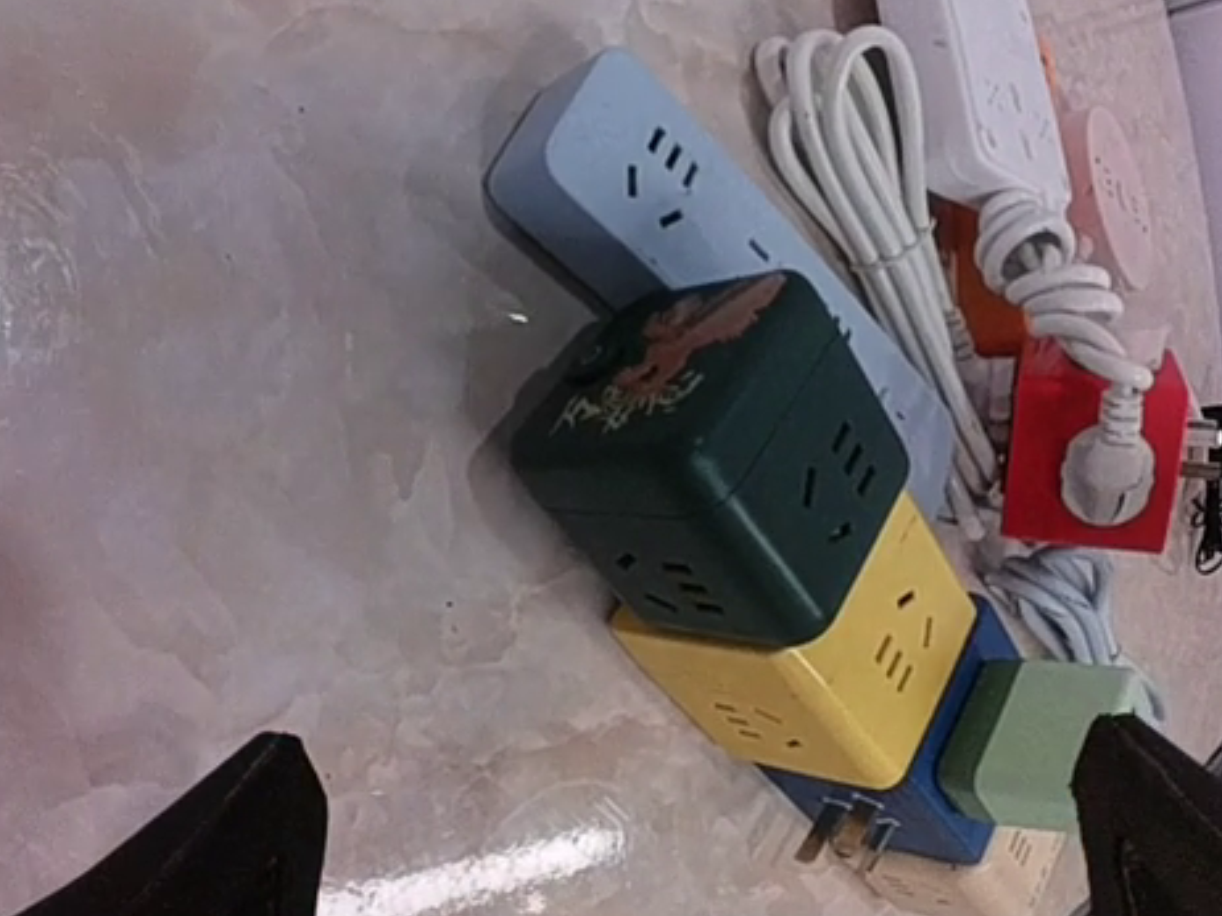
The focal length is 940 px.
Input: Imagine someone sliding the yellow block located at 835,706 over to the pale blue power strip located at 608,175. Right or left, in the image?
[a] left
[b] right
Output: [a]
Input: Up or down in the image: which way must the blue block located at 930,830 move to reach the dark green plastic socket cube located at 713,447?
[a] up
[b] down
Output: [a]
Input: in the frame, does the pale blue power strip located at 608,175 sit left or right of the blue block located at 930,830?
[a] right
[b] left
Output: [b]
